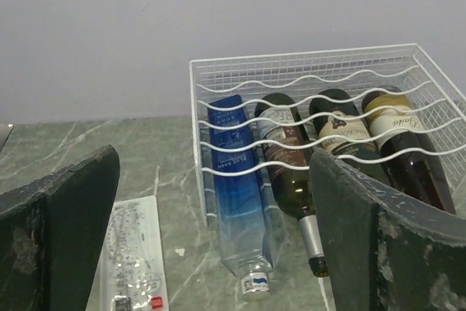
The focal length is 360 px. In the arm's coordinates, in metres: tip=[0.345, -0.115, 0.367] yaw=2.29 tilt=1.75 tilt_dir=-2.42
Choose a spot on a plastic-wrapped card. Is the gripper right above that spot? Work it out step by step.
Plastic-wrapped card: pixel (130, 252)
Going straight down, the gripper lands: below the picture
Error right in the picture: about -0.126 m
Error up in the picture: about 0.144 m
Picture right, in the arm's axes = (cos(yaw), sin(yaw)) = (cos(2.29), sin(2.29)) = (-0.659, 0.752)
Picture up, in the arm's axes = (-sin(yaw), cos(yaw)) = (-0.752, -0.659)
Move = error right * picture right + error up * picture up = -0.126 * (-0.659, 0.752) + 0.144 * (-0.752, -0.659) = (-0.025, -0.190) m
Target = tip + move = (0.345, -0.115) + (-0.025, -0.190) = (0.320, -0.305) m
Distance to move = sqrt((-0.025)^2 + (-0.190)^2) = 0.192 m
Lined up (within 0.02 m)? 0.192 >= 0.02, so no
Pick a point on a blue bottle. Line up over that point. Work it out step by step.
Blue bottle: pixel (234, 160)
Going straight down, the gripper lands: below the picture
Error right in the picture: about 0.014 m
Error up in the picture: about 0.238 m
Picture right, in the arm's axes = (cos(yaw), sin(yaw)) = (cos(2.29), sin(2.29)) = (-0.659, 0.752)
Picture up, in the arm's axes = (-sin(yaw), cos(yaw)) = (-0.752, -0.659)
Move = error right * picture right + error up * picture up = 0.014 * (-0.659, 0.752) + 0.238 * (-0.752, -0.659) = (-0.188, -0.146) m
Target = tip + move = (0.345, -0.115) + (-0.188, -0.146) = (0.157, -0.261) m
Distance to move = sqrt((-0.188)^2 + (-0.146)^2) = 0.238 m
Lined up before the move (within 0.02 m)? 0.238 >= 0.02, so no
